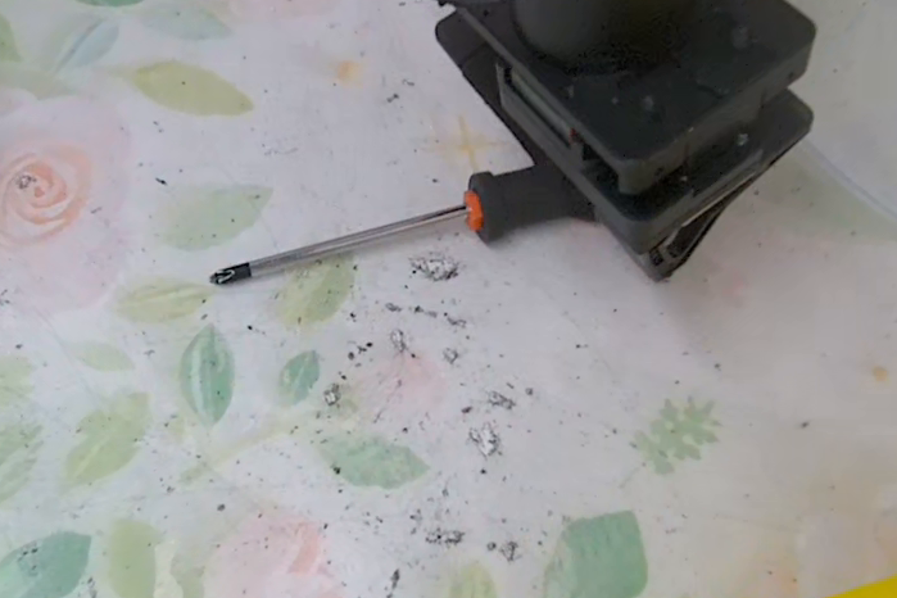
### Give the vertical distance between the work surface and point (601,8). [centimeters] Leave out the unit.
11.9

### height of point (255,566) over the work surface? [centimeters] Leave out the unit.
0.0

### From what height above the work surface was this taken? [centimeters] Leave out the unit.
27.3

